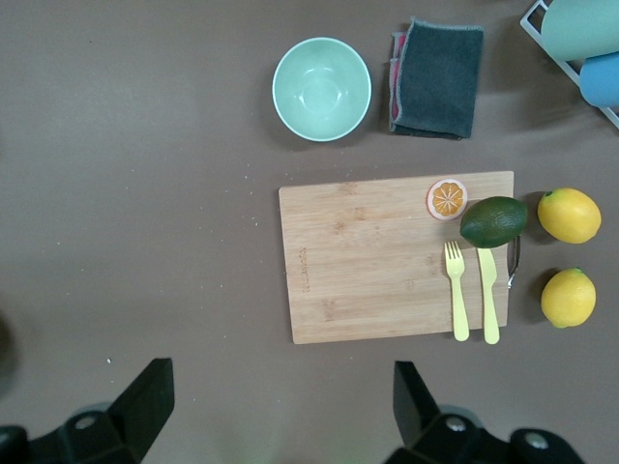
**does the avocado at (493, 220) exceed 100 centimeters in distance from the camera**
no

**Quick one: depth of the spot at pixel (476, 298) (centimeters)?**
55.9 centimeters

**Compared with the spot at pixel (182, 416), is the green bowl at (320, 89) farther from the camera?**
no

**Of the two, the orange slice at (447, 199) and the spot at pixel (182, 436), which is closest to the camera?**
the orange slice at (447, 199)

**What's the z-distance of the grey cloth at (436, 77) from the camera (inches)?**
19.1 inches

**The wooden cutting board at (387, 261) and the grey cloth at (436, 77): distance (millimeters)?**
257 millimeters

